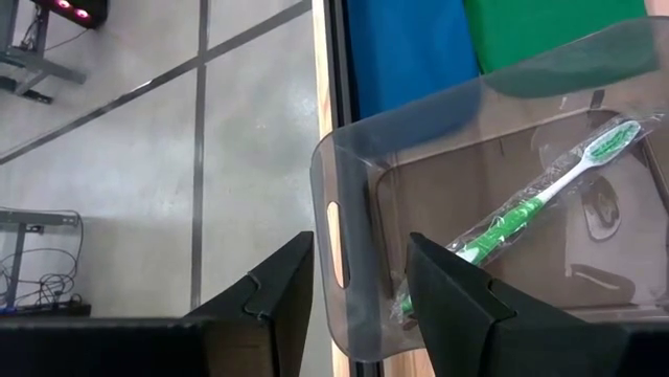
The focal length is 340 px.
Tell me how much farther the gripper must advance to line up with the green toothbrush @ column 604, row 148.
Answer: About 101 mm
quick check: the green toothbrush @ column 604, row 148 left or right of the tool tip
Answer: Right
